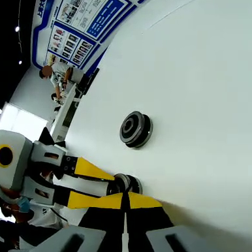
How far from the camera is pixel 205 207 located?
0.074 meters

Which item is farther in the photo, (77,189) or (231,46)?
(77,189)

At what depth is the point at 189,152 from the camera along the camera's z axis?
107mm

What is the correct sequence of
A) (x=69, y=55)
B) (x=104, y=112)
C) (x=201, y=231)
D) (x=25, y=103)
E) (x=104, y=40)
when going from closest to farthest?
(x=201, y=231) → (x=104, y=112) → (x=104, y=40) → (x=69, y=55) → (x=25, y=103)

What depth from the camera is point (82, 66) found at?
3433 mm

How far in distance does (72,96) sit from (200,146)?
2170mm

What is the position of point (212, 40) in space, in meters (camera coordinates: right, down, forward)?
(0.111, -0.110, 0.126)

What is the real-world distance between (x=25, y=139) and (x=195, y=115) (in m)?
0.198

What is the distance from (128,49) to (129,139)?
0.356 meters

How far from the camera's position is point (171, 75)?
0.557ft

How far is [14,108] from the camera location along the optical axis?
338.4 centimetres

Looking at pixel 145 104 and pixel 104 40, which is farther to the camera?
pixel 104 40

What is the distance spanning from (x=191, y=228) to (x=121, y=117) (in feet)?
0.631

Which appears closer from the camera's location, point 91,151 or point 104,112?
point 91,151

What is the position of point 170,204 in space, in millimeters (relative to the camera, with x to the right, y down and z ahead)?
(38, 66, 98)

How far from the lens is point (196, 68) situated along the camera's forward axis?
0.136 metres

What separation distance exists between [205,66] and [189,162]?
0.346 feet

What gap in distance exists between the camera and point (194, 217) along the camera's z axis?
0.077 meters

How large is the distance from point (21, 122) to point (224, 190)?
4.826 metres

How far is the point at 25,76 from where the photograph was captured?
11.810 feet

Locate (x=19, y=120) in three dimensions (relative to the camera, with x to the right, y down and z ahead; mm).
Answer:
(-3393, -192, 3474)

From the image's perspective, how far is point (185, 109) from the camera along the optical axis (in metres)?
0.130

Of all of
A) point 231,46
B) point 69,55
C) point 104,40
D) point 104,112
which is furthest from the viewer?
point 69,55
